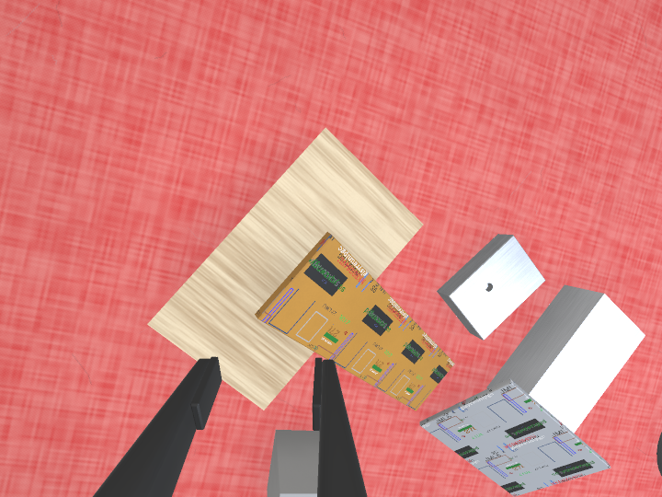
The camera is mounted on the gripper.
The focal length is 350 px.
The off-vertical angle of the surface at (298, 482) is 0 deg.
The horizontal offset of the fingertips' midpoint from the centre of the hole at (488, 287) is 0.156 meters.
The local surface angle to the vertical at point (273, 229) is 90 deg.
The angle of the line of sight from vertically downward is 12 deg.
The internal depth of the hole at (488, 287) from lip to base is 0.006 meters.
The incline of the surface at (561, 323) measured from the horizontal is 90 deg.
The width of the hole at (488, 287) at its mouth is 0.006 meters.
